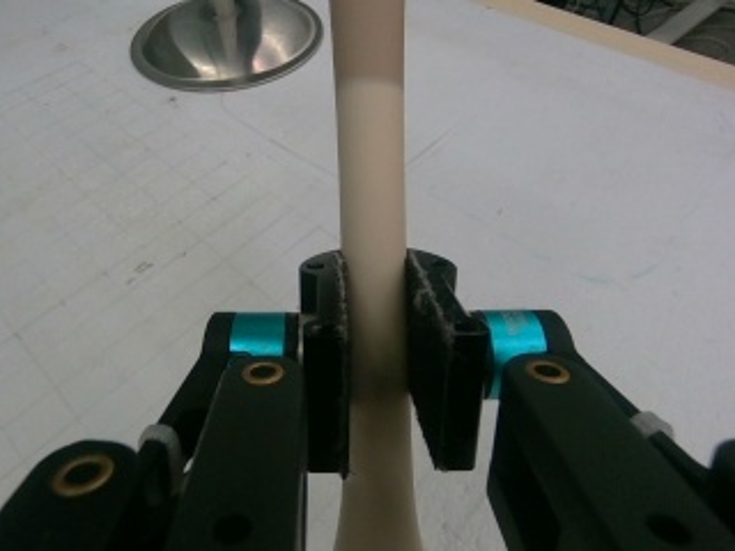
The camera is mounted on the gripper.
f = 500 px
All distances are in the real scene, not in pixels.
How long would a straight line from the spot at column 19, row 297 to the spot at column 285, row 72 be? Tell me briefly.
Estimated: 223 millimetres.
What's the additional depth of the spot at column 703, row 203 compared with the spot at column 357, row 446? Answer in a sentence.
I'd say 182 millimetres.
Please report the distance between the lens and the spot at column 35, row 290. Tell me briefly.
Maybe 231 millimetres.
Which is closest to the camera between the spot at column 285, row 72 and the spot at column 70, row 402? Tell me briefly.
Should be the spot at column 70, row 402.
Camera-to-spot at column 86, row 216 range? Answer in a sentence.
The spot at column 86, row 216 sits about 262 millimetres away.
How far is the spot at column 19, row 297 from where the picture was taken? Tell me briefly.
229 millimetres, roughly.
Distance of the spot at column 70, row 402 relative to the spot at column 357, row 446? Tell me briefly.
Around 161 millimetres.
